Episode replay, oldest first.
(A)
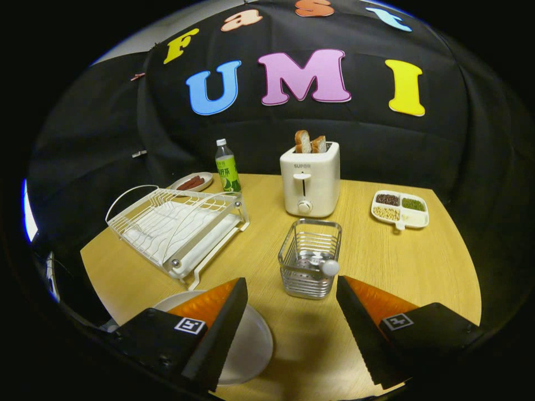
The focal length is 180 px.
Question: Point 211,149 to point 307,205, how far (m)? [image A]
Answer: 0.657 m

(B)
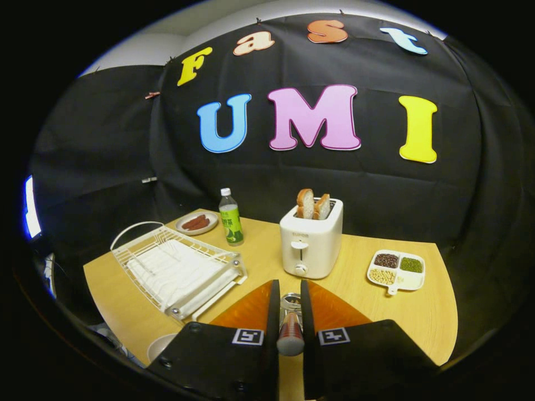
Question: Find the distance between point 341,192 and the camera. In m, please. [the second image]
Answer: 0.638 m

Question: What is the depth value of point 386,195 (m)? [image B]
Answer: 0.566 m

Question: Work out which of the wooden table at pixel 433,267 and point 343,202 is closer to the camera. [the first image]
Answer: the wooden table at pixel 433,267

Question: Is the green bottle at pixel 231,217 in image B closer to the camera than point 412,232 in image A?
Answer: no

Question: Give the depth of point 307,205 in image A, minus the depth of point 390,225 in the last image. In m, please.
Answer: -0.197 m

